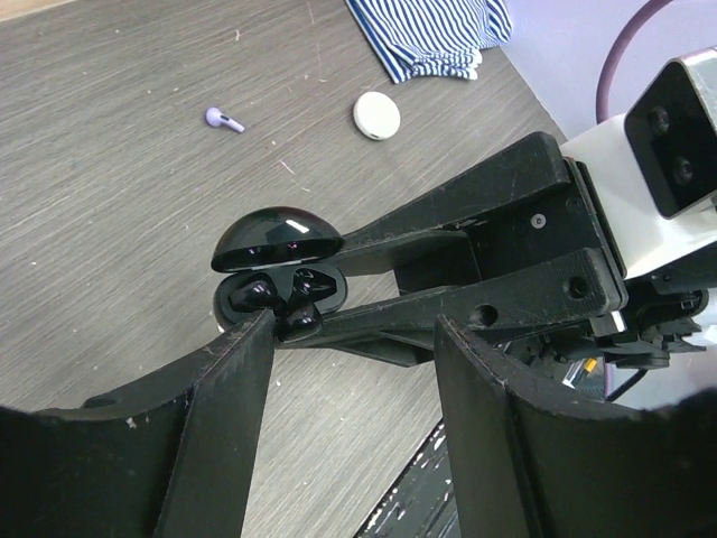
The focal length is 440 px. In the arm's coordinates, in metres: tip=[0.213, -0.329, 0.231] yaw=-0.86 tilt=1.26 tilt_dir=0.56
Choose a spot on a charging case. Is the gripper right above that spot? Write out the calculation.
Charging case: pixel (275, 241)
Spot straight below the gripper: (334, 329)
Error right in the picture ~ -0.029 m
Error up in the picture ~ 0.023 m
Picture right, in the arm's axes = (cos(yaw), sin(yaw)) = (cos(-0.86), sin(-0.86)) = (0.652, -0.758)
Picture up, in the arm's axes = (-sin(yaw), cos(yaw)) = (0.758, 0.652)
Move = error right * picture right + error up * picture up = -0.029 * (0.652, -0.758) + 0.023 * (0.758, 0.652) = (-0.001, 0.037) m
Target = tip + move = (0.213, -0.329) + (-0.001, 0.037) = (0.212, -0.292) m
Distance to move = sqrt((-0.001)**2 + 0.037**2) = 0.037 m
Lined up (within 0.02 m)? 0.037 >= 0.02, so no
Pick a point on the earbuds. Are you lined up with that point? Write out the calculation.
Earbuds: pixel (257, 295)
Spot straight below the gripper: (334, 329)
Error right in the picture ~ -0.030 m
Error up in the picture ~ 0.008 m
Picture right, in the arm's axes = (cos(yaw), sin(yaw)) = (cos(-0.86), sin(-0.86)) = (0.652, -0.758)
Picture up, in the arm's axes = (-sin(yaw), cos(yaw)) = (0.758, 0.652)
Move = error right * picture right + error up * picture up = -0.030 * (0.652, -0.758) + 0.008 * (0.758, 0.652) = (-0.013, 0.028) m
Target = tip + move = (0.213, -0.329) + (-0.013, 0.028) = (0.200, -0.301) m
Distance to move = sqrt((-0.013)**2 + 0.028**2) = 0.031 m
Lined up (within 0.02 m)? 0.031 >= 0.02, so no
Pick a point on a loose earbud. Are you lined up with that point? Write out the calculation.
Loose earbud: pixel (223, 121)
Spot straight below the gripper: (334, 329)
Error right in the picture ~ -0.034 m
Error up in the picture ~ 0.207 m
Picture right, in the arm's axes = (cos(yaw), sin(yaw)) = (cos(-0.86), sin(-0.86)) = (0.652, -0.758)
Picture up, in the arm's axes = (-sin(yaw), cos(yaw)) = (0.758, 0.652)
Move = error right * picture right + error up * picture up = -0.034 * (0.652, -0.758) + 0.207 * (0.758, 0.652) = (0.135, 0.161) m
Target = tip + move = (0.213, -0.329) + (0.135, 0.161) = (0.348, -0.168) m
Distance to move = sqrt(0.135**2 + 0.161**2) = 0.210 m
Lined up (within 0.02 m)? 0.210 >= 0.02, so no
